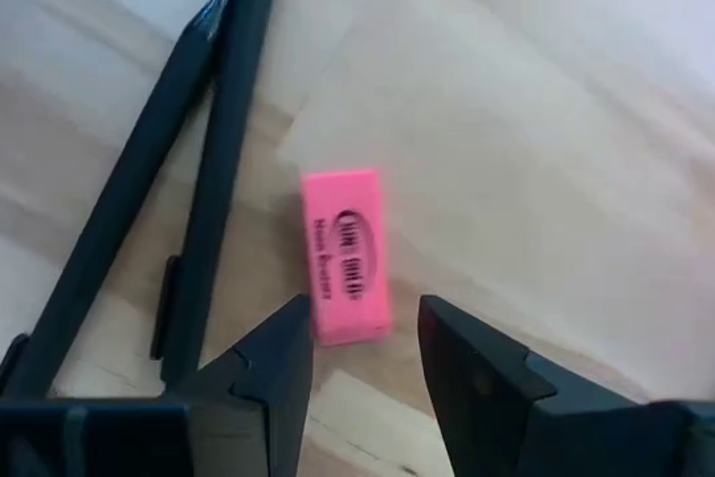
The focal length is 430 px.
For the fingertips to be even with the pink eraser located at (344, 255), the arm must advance 14 mm.
